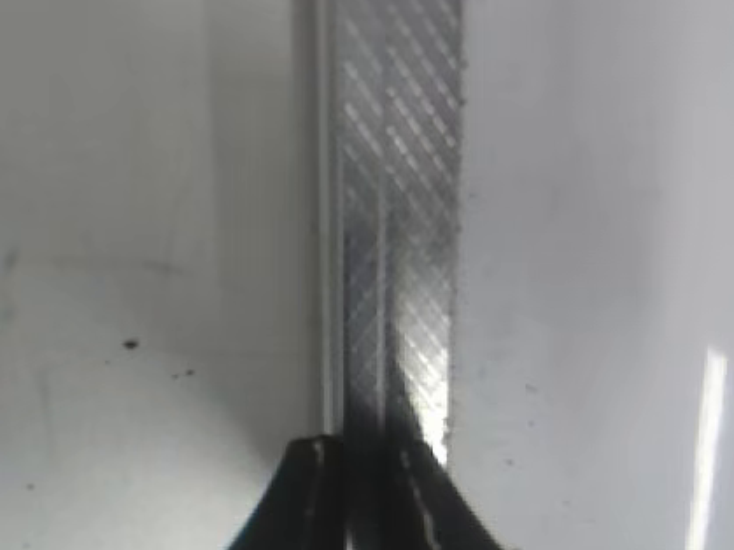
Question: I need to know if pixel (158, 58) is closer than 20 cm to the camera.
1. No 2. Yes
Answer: 2

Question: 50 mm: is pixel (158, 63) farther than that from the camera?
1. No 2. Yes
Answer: 2

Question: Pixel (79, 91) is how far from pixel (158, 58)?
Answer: 1.1 cm

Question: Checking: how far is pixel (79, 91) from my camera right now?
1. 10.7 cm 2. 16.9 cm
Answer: 1

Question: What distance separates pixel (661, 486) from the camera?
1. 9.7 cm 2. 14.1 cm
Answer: 2

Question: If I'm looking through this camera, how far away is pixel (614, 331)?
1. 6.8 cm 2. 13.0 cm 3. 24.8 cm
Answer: 2

